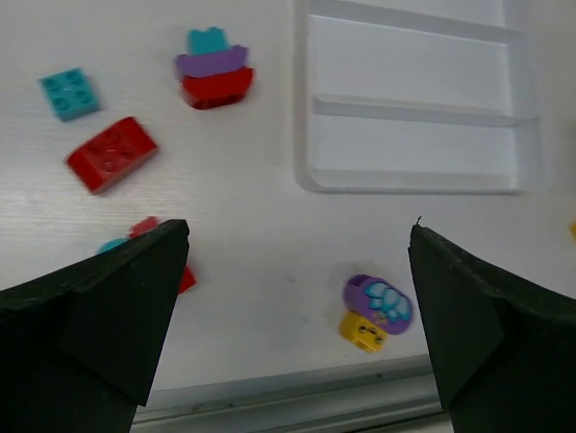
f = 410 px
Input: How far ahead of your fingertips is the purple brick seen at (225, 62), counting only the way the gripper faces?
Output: I'd say 21.7 cm.
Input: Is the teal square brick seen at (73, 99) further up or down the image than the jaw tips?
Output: The teal square brick seen at (73, 99) is further up in the image.
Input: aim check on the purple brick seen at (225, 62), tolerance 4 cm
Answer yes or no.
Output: No
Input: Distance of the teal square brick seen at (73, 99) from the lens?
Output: Roughly 31.5 cm.
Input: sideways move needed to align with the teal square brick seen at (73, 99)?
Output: It's 18.1 cm left.
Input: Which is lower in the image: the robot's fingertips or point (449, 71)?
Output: In the image, the robot's fingertips appear lower than point (449, 71).
